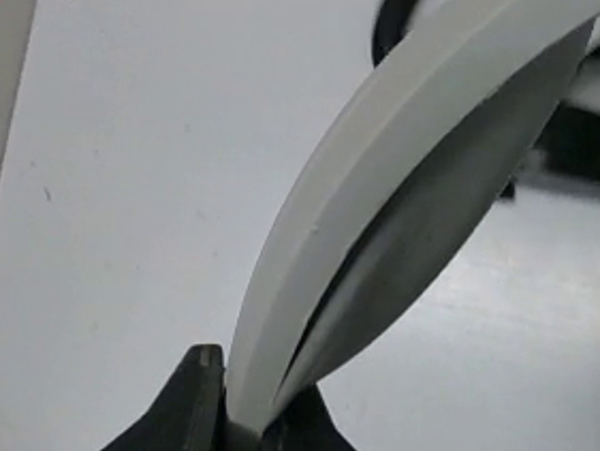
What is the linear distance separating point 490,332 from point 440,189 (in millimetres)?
331

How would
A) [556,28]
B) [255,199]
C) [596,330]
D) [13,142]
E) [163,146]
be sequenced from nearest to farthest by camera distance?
1. [556,28]
2. [596,330]
3. [255,199]
4. [163,146]
5. [13,142]

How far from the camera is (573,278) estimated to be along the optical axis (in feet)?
1.33

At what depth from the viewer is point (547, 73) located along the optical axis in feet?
0.33

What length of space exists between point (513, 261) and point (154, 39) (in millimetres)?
271

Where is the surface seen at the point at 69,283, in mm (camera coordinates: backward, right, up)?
(-547, -151, -38)

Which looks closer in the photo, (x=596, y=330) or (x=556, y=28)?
(x=556, y=28)

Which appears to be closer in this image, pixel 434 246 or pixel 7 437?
pixel 434 246

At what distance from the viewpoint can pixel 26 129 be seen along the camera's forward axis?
1.912 ft

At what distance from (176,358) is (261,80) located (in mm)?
173

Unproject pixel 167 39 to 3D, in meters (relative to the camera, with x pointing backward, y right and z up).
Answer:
(-0.538, -0.084, 0.117)

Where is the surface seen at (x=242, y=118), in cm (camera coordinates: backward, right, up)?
(-50.4, -3.4, 6.3)

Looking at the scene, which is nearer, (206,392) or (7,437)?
(206,392)

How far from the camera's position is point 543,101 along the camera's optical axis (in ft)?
0.34

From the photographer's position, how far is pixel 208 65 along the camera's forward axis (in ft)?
1.71

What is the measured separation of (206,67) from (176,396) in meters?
0.43

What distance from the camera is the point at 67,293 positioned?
54.7cm

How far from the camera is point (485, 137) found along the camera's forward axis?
4.03 inches

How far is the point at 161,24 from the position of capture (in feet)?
1.78

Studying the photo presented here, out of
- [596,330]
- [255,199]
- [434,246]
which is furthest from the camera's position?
[255,199]

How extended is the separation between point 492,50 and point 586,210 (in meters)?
0.34

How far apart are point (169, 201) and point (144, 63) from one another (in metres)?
0.09

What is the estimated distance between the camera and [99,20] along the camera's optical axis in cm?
56.6
